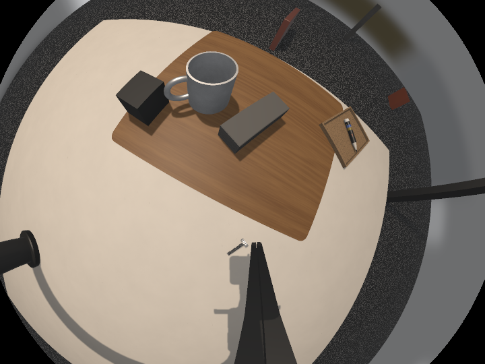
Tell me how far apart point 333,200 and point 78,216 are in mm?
491

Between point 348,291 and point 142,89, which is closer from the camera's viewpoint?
point 142,89

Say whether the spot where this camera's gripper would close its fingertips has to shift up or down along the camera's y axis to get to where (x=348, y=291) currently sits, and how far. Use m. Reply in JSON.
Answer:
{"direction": "down", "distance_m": 0.231}

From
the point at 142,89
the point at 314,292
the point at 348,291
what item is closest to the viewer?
the point at 142,89

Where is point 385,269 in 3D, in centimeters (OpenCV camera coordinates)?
(165.6, 102.2, 116.9)

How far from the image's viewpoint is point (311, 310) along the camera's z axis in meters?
0.256

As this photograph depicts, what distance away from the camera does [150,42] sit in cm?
24.2

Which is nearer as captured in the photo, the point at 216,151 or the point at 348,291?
the point at 216,151

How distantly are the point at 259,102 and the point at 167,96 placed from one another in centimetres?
14.4

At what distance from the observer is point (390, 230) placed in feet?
4.042

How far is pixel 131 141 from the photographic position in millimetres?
218

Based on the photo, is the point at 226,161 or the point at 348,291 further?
the point at 348,291

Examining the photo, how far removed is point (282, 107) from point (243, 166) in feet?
0.389

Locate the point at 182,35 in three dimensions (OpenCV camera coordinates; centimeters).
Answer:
(-14.5, -35.4, 26.3)

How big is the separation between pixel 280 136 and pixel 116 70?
38.5cm

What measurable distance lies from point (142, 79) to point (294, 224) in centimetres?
34.3

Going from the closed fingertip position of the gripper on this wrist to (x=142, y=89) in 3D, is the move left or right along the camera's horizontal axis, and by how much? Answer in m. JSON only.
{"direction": "left", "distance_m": 0.155}

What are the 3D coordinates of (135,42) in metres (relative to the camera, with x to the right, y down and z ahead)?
(-0.266, -0.345, 0.232)

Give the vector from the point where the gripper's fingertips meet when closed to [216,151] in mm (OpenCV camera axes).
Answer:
(-51, -97, 130)

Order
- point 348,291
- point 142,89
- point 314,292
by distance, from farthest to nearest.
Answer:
point 348,291 > point 314,292 > point 142,89

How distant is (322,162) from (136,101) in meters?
0.337

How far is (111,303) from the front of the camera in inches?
6.63

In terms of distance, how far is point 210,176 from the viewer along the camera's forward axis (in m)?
0.243

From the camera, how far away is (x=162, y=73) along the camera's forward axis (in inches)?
9.54

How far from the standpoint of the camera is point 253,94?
0.279 metres

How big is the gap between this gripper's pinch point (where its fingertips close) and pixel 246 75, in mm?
310

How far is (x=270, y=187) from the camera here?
264mm
